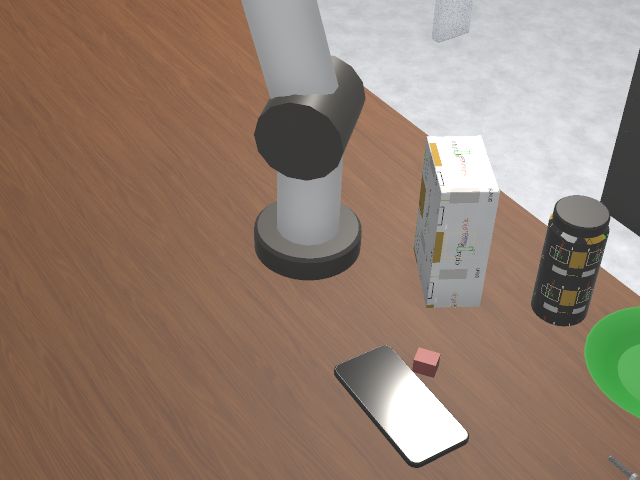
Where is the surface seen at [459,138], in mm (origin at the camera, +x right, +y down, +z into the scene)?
(158, -115, 1176)

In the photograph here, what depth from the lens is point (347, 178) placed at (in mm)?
1394

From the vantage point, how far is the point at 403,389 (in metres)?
1.098

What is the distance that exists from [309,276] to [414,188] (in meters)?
0.235

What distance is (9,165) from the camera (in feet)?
4.573

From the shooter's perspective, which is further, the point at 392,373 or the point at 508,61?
the point at 508,61

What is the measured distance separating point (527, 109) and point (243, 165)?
1.745 m

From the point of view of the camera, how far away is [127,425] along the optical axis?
1060 millimetres

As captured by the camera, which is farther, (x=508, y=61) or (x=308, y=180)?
(x=508, y=61)

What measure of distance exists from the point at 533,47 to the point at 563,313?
2237 millimetres

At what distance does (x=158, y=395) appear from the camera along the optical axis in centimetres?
109.2

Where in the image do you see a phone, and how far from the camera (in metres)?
(401, 406), 1.080 metres

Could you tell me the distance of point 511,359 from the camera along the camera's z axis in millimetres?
1148

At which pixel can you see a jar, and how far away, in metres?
(570, 260), 1.120 metres

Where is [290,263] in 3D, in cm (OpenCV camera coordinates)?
(-3.5, 2.8, 121.8)

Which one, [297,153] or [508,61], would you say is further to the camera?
[508,61]

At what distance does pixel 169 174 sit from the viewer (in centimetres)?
138.9

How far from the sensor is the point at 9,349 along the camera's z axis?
1136 mm

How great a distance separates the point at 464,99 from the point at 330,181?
1.909m
